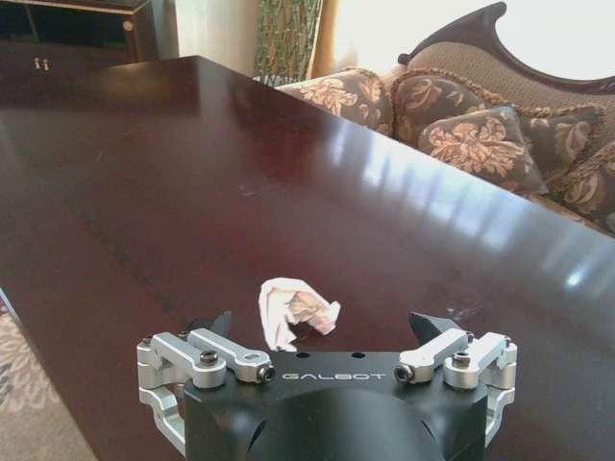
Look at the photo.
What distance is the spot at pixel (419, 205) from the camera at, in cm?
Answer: Roughly 39 centimeters.
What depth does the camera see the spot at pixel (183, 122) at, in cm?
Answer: Roughly 48 centimeters.
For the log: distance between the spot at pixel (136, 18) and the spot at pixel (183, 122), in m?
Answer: Roughly 1.88 meters.
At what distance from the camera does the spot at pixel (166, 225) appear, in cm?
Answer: Roughly 32 centimeters.
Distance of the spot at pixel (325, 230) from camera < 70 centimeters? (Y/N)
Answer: Y.
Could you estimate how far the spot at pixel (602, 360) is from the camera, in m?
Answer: Roughly 0.26 meters.
